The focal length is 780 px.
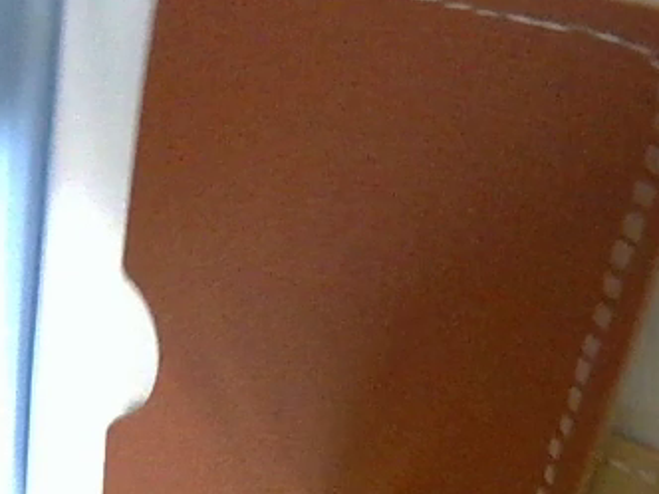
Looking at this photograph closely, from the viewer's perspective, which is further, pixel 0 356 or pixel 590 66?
pixel 0 356

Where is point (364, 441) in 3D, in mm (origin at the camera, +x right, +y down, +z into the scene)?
(4, 21, 85)

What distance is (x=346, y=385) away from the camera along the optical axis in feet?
0.279

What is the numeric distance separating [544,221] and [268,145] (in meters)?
0.030

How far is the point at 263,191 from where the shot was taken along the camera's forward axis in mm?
85

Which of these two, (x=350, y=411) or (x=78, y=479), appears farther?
(x=78, y=479)

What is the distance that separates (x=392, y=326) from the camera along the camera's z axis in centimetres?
8.1

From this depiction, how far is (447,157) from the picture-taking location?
0.076 meters

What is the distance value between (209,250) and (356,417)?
0.025 m

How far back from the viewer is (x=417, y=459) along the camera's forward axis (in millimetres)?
83

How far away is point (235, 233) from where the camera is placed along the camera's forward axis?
0.287ft

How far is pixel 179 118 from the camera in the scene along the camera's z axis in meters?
0.088

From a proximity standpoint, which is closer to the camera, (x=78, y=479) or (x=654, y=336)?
(x=654, y=336)

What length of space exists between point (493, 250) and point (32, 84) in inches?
2.18

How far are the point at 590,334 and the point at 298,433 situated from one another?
3.5 centimetres

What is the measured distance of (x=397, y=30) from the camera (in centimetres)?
7.6

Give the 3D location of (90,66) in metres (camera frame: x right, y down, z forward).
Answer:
(-0.027, -0.020, 0.090)

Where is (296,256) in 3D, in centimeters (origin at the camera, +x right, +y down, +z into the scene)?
(-0.4, 0.1, 8.5)

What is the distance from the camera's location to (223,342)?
0.299ft

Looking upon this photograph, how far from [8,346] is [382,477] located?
52 mm

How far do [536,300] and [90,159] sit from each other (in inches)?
2.11
